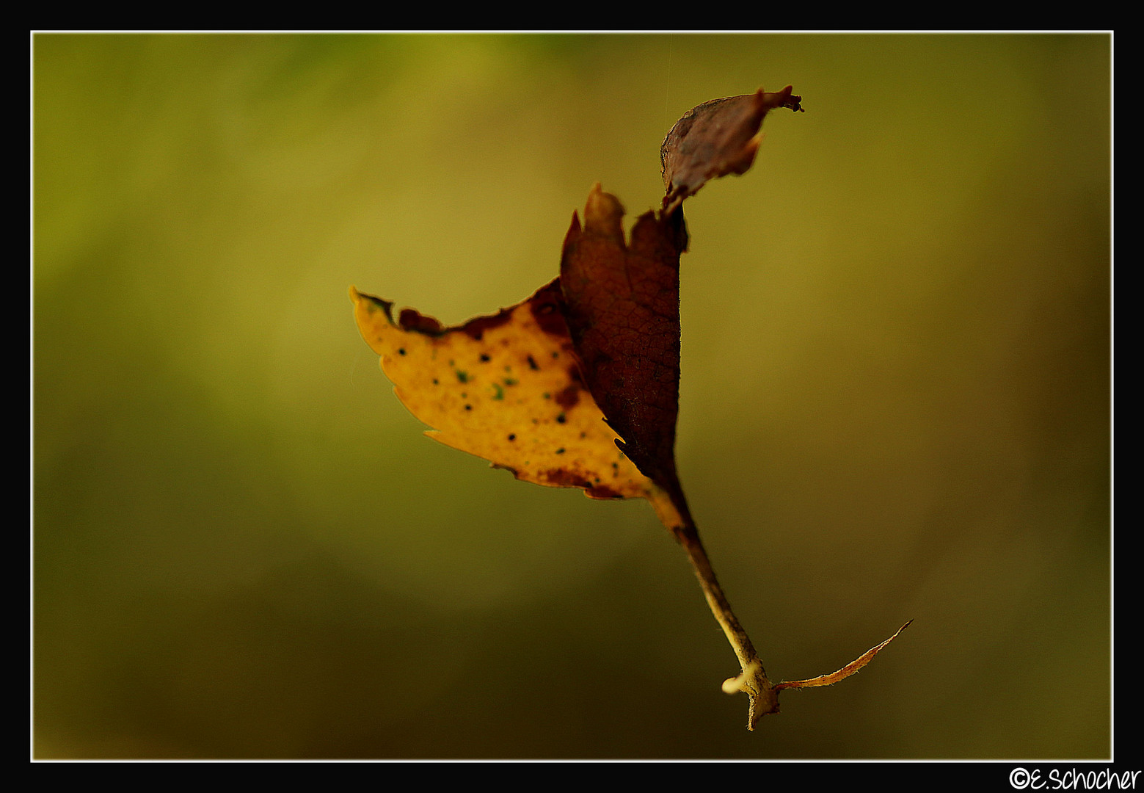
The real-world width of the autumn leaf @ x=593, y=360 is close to 2cm.
